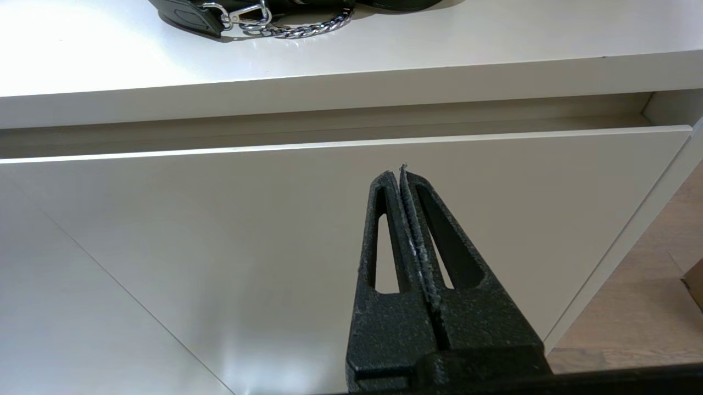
What's the camera depth reading for pixel (150, 90)? Around 21.3 centimetres
What's the z-distance of pixel (39, 98) from the camera? Around 21.5 centimetres
Give me the direct distance from pixel (39, 98) to pixel (149, 94). Around 6.9 centimetres
Judging from the image, how far is pixel (638, 73) from pixel (150, 90)? Around 29.1 centimetres
Estimate depth: pixel (638, 73). Around 20.7 centimetres
What's the depth of pixel (149, 94) in this frame? Around 21.4 centimetres
